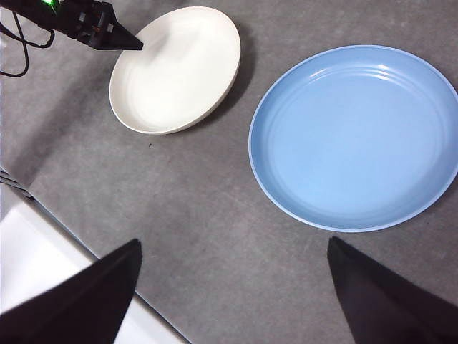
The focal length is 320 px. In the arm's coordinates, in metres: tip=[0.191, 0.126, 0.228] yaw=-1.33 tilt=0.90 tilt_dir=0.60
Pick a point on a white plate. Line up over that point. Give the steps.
White plate: pixel (175, 68)
Where the gripper would land: (324, 297)
Offset right in the image ≈ -0.169 m
Offset up in the image ≈ 0.305 m
Image right, in the arm's axes = (cos(yaw), sin(yaw)) = (cos(-1.33), sin(-1.33)) = (0.238, -0.971)
Image up, in the arm's axes = (-sin(yaw), cos(yaw)) = (0.971, 0.238)
Move = offset right × image right + offset up × image up = -0.169 × (0.238, -0.971) + 0.305 × (0.971, 0.238) = (0.256, 0.237) m
Goal = tip + move = (0.191, 0.126) + (0.256, 0.237) = (0.447, 0.363) m
Distance to move = √(0.256² + 0.237²) = 0.349 m
Lined up before the move (within 0.02 m)? 0.349 ≥ 0.02, so no
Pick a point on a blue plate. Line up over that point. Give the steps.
Blue plate: pixel (356, 137)
Where the gripper would land: (324, 297)
Offset right in the image ≈ 0.051 m
Offset up in the image ≈ 0.151 m
Image right, in the arm's axes = (cos(yaw), sin(yaw)) = (cos(-1.33), sin(-1.33)) = (0.238, -0.971)
Image up, in the arm's axes = (-sin(yaw), cos(yaw)) = (0.971, 0.238)
Move = offset right × image right + offset up × image up = 0.051 × (0.238, -0.971) + 0.151 × (0.971, 0.238) = (0.159, -0.014) m
Goal = tip + move = (0.191, 0.126) + (0.159, -0.014) = (0.350, 0.112) m
Distance to move = √(0.159² + (-0.014)²) = 0.160 m
Lined up before the move (within 0.02 m)? 0.160 ≥ 0.02, so no
